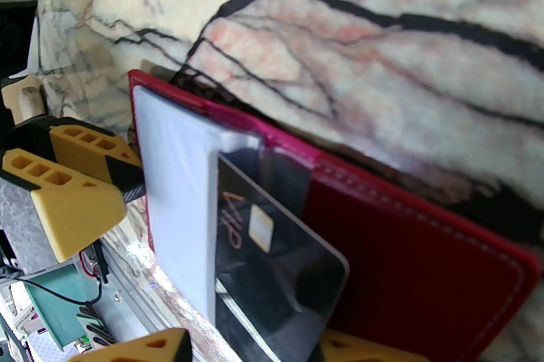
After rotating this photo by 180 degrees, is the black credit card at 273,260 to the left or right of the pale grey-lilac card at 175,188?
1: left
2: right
1

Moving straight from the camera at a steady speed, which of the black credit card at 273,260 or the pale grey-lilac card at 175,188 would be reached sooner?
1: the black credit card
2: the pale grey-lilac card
1

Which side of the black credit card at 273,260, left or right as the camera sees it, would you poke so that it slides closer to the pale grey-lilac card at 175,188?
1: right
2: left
1

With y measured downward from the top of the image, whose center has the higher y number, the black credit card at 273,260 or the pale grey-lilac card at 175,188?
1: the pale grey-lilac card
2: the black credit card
2

